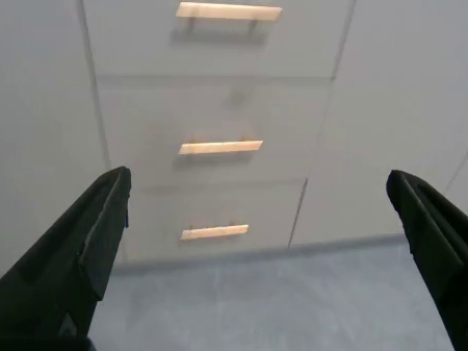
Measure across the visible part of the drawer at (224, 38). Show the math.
Real span ≈ 42.5 cm
Opposite edges: (90, 38), (342, 38)
Span in pixels = 342 − 90 = 252 px
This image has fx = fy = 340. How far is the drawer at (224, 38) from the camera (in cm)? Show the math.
Distance from the camera = focal length × real span ÷ span in pixels = 340 × 42.5 ÷ 252 = 57.3 cm
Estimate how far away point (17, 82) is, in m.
0.527
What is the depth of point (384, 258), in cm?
103.4
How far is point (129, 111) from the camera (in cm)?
59.9
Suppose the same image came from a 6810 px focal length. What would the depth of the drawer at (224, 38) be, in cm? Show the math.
Distance from the camera = focal length × real span ÷ span in pixels = 6810 × 42.5 ÷ 252 = 1148.5 cm
